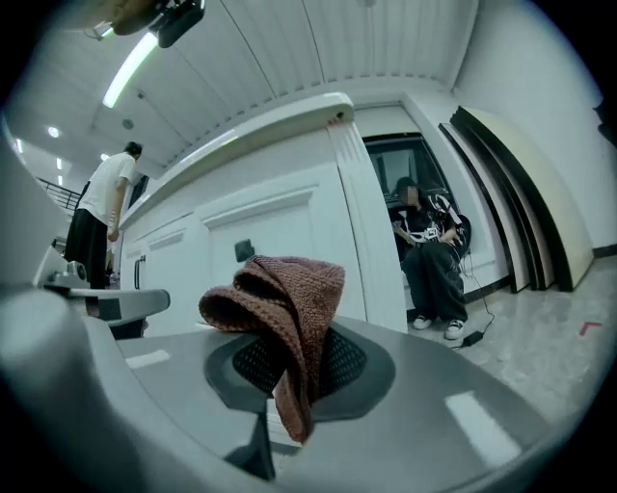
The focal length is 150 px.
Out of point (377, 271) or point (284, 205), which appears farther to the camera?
point (284, 205)

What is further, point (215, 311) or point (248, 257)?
point (248, 257)

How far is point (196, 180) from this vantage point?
0.945 ft

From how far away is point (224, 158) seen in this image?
25.8cm

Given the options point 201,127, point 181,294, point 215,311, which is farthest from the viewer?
point 201,127

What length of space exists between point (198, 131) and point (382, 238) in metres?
3.244

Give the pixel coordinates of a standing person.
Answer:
[97,217]

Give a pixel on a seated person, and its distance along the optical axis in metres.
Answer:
(428, 255), 0.646 metres

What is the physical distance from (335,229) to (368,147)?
6.197 ft

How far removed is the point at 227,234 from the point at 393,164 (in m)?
1.868

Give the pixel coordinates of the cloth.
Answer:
(282, 306)

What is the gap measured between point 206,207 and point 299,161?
197 millimetres

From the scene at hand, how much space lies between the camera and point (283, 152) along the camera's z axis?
23.3 cm

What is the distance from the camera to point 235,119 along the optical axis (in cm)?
178.6

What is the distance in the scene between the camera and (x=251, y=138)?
0.229 metres

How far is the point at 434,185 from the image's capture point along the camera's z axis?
125.5 centimetres

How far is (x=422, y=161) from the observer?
4.360ft

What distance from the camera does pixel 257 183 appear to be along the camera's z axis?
23.4cm

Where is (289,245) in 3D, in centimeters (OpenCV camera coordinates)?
(-2.6, 0.5, 20.2)

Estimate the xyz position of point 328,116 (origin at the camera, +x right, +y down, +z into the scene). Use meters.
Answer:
(0.035, -0.216, 0.205)
